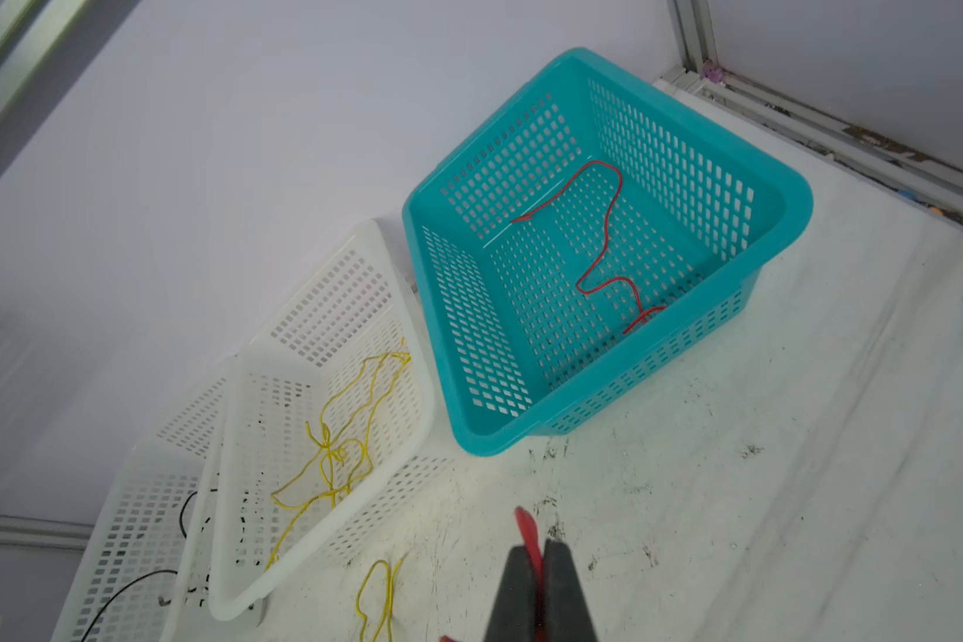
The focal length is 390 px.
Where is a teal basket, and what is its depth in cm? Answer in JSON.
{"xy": [536, 354], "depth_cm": 40.3}
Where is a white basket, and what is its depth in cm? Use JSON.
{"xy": [350, 317], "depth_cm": 56.1}
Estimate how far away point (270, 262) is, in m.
0.50
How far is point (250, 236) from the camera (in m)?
0.47
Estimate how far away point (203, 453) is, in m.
0.63
